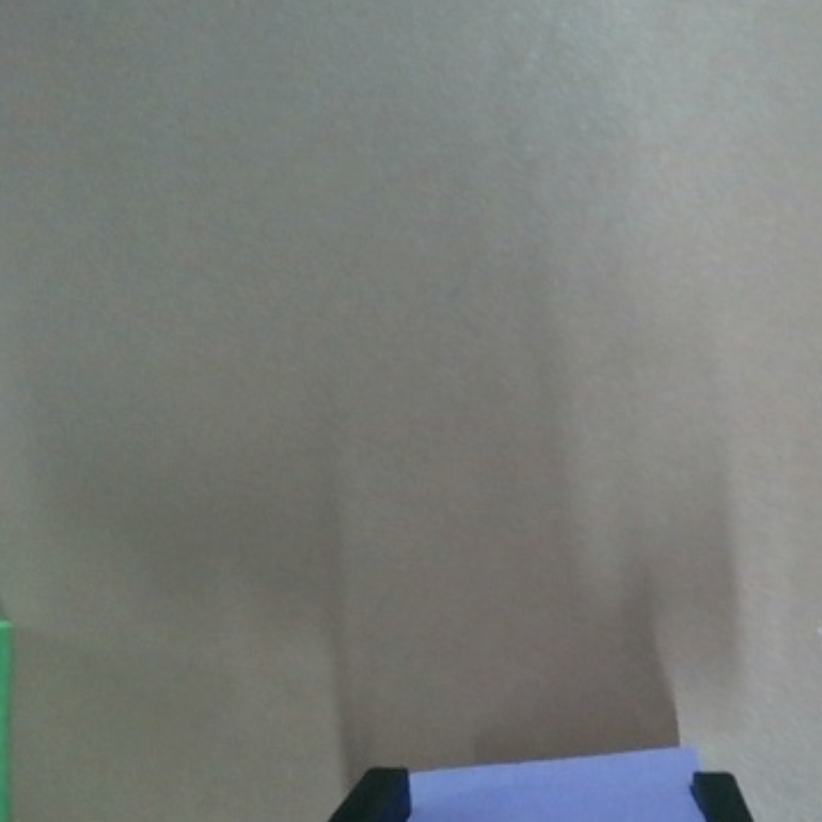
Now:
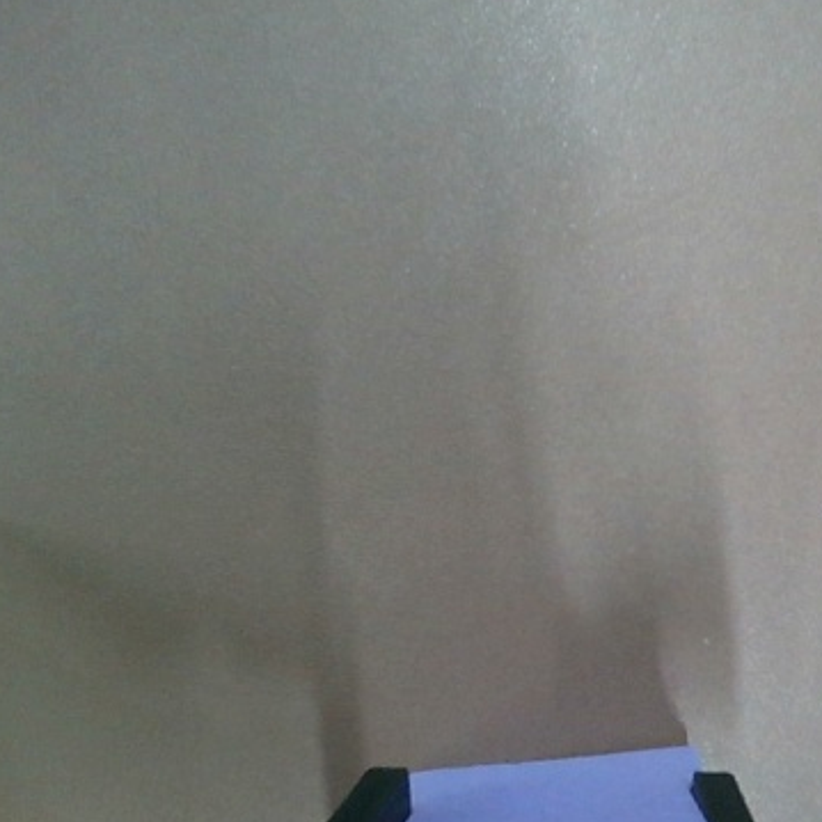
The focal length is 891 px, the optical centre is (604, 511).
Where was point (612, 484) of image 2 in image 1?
[614, 602]
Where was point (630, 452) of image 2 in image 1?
[632, 572]
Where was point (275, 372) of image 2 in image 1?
[300, 497]
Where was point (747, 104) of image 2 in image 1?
[747, 239]
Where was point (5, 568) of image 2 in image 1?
[54, 678]
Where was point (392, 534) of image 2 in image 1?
[407, 649]
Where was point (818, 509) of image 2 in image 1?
[813, 626]
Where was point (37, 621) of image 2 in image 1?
[82, 726]
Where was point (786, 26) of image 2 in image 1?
[785, 164]
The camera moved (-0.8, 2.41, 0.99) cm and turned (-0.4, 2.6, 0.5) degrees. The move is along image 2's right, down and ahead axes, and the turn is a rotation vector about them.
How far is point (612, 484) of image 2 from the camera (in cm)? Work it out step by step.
In image 1: (614, 602)
Lens distortion: small
Without the rotation = (614, 602) rotated by (0.4, -2.6, -0.5) degrees = (574, 596)
Parallax in y = 596 - 484 = 112 px
Pixels from centre = 596 - 511 = 85 px
Depth = (focal length · move down - pixels from centre · move ahead) / parallax = (891 · 2.41 - 85 · 0.99) / 112 = (2147.31 - 84.15) / 112 = 2063.16 / 112 = 18.4 cm
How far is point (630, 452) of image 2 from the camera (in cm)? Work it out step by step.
In image 1: (632, 572)
Lens distortion: small
Without the rotation = (632, 572) rotated by (0.4, -2.6, -0.5) degrees = (592, 566)
Parallax in y = 566 - 452 = 114 px
Pixels from centre = 566 - 511 = 55 px
Depth = (focal length · move down - pixels from centre · move ahead) / parallax = (891 · 2.41 - 55 · 0.99) / 114 = (2147.31 - 54.45) / 114 = 2092.86 / 114 = 18.4 cm
